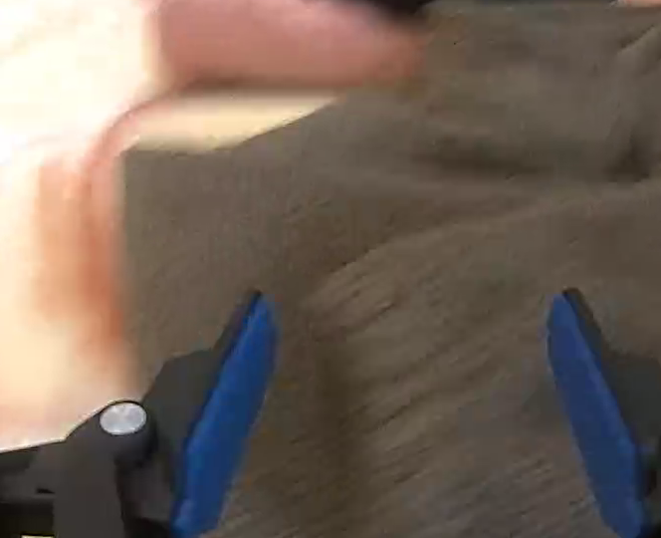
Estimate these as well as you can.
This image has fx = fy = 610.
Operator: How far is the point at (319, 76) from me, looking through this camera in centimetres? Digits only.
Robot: 38.5
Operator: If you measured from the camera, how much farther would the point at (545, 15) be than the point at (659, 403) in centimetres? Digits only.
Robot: 24.8
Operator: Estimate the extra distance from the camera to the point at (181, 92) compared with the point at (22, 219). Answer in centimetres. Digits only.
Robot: 9.9
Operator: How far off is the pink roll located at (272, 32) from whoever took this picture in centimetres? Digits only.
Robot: 37.1
